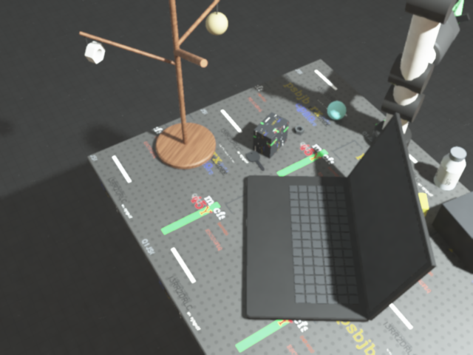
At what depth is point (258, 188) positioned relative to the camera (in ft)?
3.67

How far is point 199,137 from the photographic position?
120.7 cm

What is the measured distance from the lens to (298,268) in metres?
1.00

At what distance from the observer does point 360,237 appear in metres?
1.03

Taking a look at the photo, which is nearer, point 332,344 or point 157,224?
point 332,344

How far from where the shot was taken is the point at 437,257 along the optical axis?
1032mm

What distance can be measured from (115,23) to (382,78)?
1425 mm

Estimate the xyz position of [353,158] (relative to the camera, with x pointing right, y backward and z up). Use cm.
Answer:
(25.6, -118.8, 4.1)

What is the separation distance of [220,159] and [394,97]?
15.11 inches

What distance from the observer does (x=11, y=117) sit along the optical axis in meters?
2.46

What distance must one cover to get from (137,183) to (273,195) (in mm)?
286

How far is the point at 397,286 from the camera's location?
2.855 ft

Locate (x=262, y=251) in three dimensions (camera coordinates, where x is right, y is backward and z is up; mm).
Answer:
(49, -1024, -138)

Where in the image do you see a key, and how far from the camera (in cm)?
(255, 158), 118.3 cm

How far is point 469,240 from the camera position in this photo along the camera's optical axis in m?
0.98

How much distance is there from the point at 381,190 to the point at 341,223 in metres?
0.12

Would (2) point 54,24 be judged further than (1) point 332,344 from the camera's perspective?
Yes

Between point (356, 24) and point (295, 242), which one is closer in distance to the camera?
point (295, 242)

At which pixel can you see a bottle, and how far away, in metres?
[450, 168], 1.087 metres
